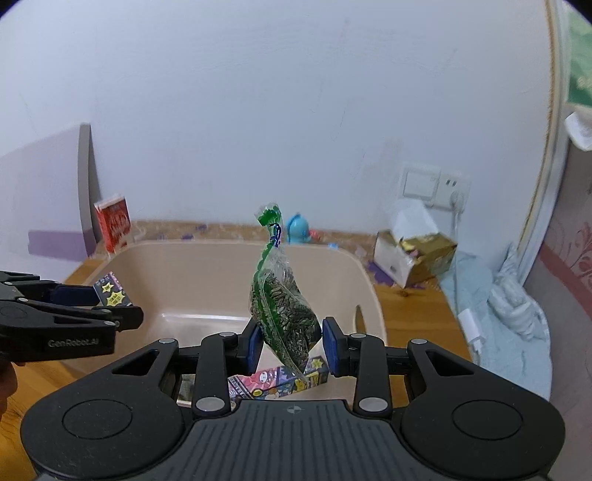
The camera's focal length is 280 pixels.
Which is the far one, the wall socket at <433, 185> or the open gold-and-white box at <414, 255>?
wall socket
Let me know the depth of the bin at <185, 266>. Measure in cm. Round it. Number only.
33
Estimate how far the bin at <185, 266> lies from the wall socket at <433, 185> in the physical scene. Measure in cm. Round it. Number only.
52
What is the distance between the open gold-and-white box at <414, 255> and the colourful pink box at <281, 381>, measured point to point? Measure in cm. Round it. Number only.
30
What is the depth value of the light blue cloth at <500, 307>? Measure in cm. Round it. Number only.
45
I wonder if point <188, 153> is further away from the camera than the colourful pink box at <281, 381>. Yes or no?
yes
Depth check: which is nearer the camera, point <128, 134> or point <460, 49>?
point <460, 49>
